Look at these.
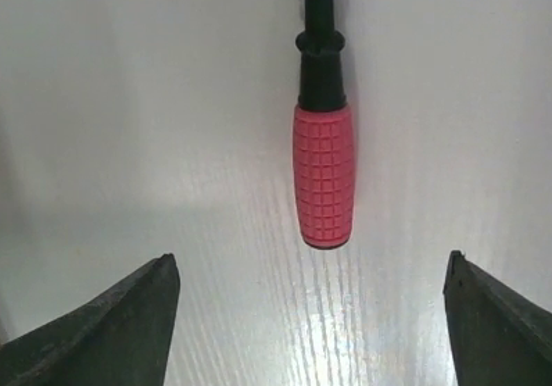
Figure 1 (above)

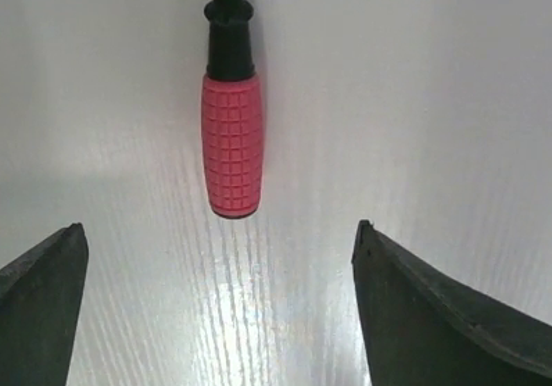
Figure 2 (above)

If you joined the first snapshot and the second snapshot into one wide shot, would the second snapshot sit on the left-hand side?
No
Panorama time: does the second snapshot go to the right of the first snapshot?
Yes
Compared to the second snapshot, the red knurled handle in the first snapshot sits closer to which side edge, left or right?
Right
